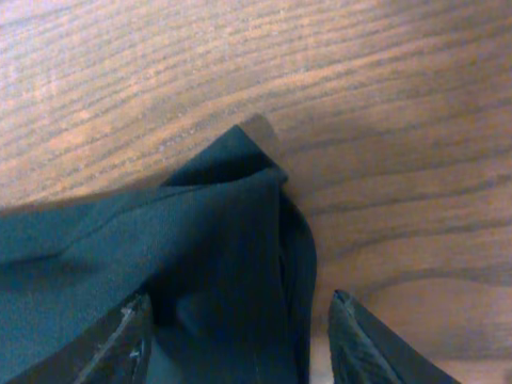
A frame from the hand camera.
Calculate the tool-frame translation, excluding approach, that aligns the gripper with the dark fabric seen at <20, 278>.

left 96 millimeters; down 26 millimeters

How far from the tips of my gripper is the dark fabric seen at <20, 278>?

110 millimeters

